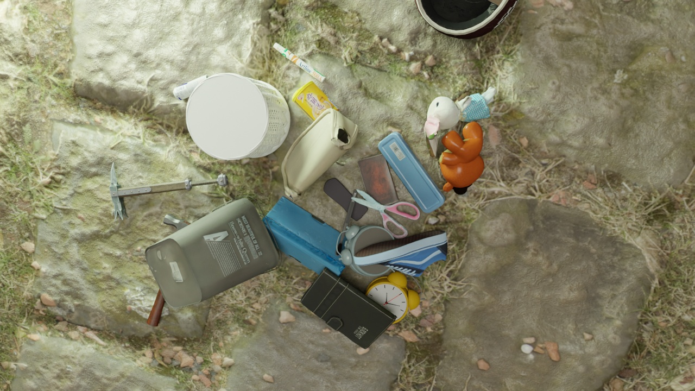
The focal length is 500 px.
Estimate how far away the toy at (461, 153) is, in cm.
112.5
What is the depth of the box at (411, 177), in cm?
118.6
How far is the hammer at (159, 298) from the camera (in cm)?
130.4
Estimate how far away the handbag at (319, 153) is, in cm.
111.4
